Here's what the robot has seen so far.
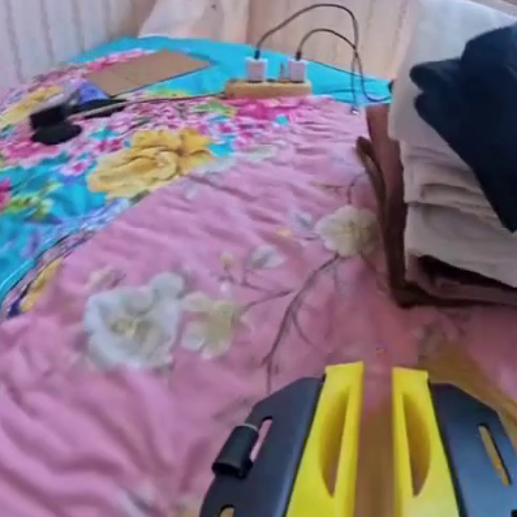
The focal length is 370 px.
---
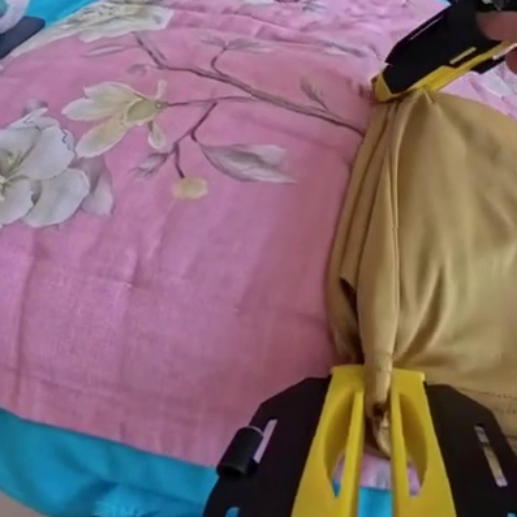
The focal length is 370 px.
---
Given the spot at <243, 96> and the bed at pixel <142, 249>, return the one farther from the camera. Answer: The spot at <243, 96>
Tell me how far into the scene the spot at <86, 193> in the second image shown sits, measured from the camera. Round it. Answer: 9 inches
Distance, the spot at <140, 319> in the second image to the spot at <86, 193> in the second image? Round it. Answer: 4 inches
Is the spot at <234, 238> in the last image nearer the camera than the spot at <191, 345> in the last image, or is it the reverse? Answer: The spot at <191, 345> in the last image
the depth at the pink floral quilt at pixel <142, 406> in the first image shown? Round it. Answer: 13 inches
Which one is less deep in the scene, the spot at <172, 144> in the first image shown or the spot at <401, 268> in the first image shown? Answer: The spot at <401, 268> in the first image shown
